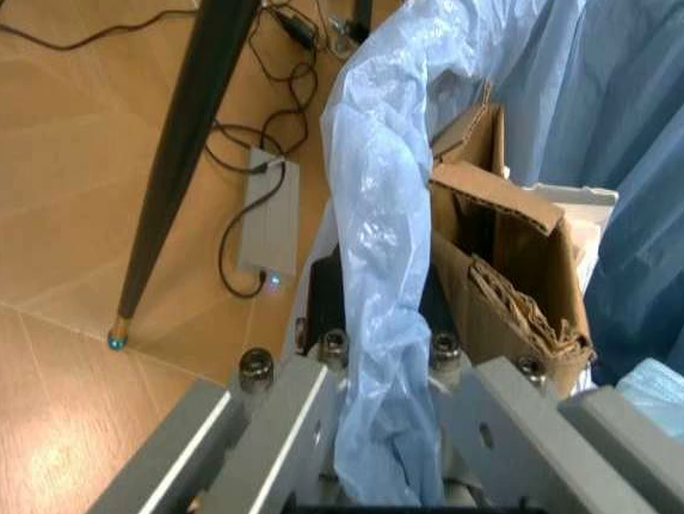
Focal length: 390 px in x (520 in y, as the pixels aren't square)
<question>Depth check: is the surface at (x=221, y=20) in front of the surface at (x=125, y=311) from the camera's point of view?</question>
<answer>yes</answer>
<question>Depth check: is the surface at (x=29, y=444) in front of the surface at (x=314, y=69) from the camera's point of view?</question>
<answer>yes</answer>
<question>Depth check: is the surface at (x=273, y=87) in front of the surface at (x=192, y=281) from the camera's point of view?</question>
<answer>no</answer>
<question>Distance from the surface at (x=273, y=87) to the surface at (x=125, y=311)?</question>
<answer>about 27.3 inches</answer>
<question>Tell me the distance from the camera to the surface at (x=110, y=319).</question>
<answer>about 28.5 inches</answer>
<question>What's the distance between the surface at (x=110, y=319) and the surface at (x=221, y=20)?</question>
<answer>about 22.2 inches</answer>
